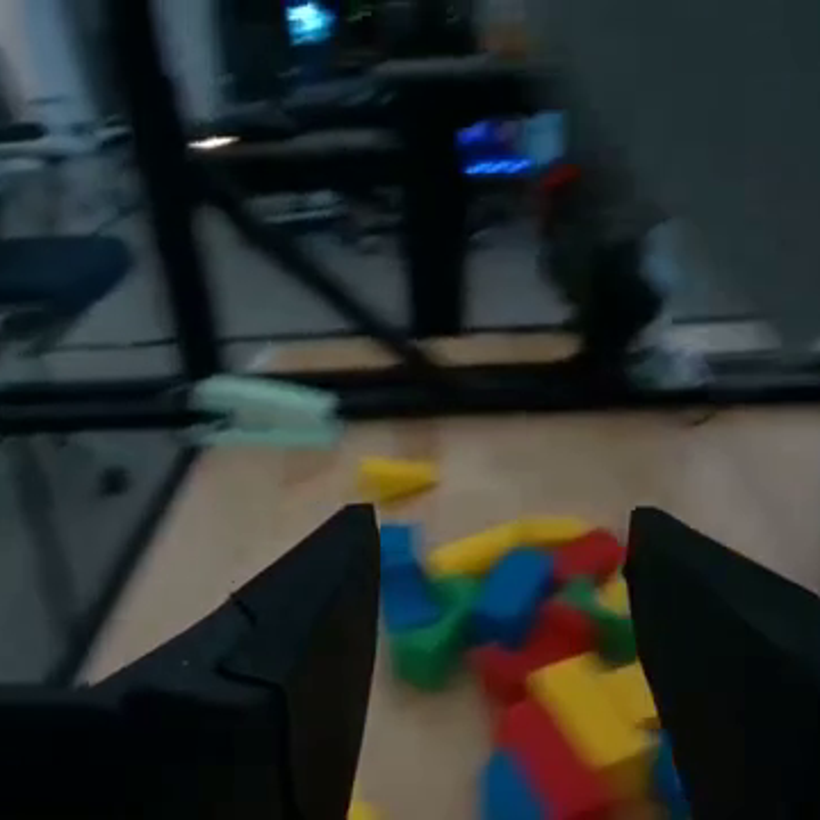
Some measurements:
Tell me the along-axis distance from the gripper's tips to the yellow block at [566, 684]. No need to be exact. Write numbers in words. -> One hundred ninety millimetres.
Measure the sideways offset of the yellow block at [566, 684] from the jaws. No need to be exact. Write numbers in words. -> Right by fifty-eight millimetres.
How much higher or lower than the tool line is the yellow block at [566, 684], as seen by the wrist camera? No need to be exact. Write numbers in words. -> Down by one hundred ninety-one millimetres.
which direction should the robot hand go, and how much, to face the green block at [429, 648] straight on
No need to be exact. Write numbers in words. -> Left by eight millimetres, then down by one hundred ninety-four millimetres.
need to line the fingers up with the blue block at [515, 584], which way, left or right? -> Right.
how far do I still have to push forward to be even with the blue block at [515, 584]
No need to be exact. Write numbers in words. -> Two hundred sixty-three millimetres.
